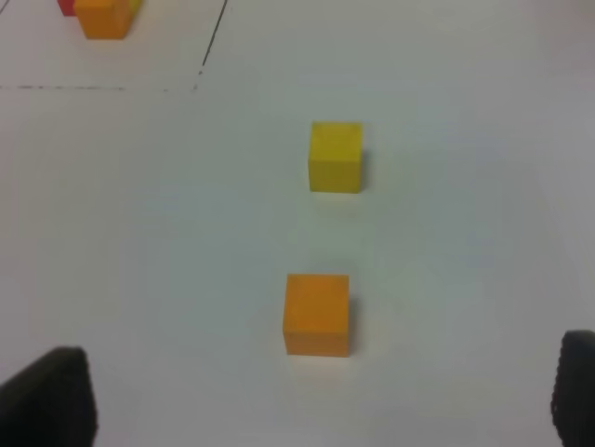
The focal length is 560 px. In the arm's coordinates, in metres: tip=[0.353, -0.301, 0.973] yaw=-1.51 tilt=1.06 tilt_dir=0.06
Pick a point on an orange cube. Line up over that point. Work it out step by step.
Orange cube: at (317, 314)
Spot straight below the gripper: below the image
Offset right in the image ≈ 0.006 m
Offset up in the image ≈ 0.123 m
Image right, in the arm's axes = (cos(yaw), sin(yaw)) = (cos(-1.51), sin(-1.51)) = (0.061, -0.998)
Image up, in the arm's axes = (-sin(yaw), cos(yaw)) = (0.998, 0.061)
Move = offset right × image right + offset up × image up = 0.006 × (0.061, -0.998) + 0.123 × (0.998, 0.061) = (0.123, 0.002) m
Goal = tip + move = (0.353, -0.301) + (0.123, 0.002) = (0.476, -0.299) m
Distance to move = √(0.123² + 0.002²) = 0.123 m
Lined up already (within 0.02 m)? 0.123 ≥ 0.02, so no
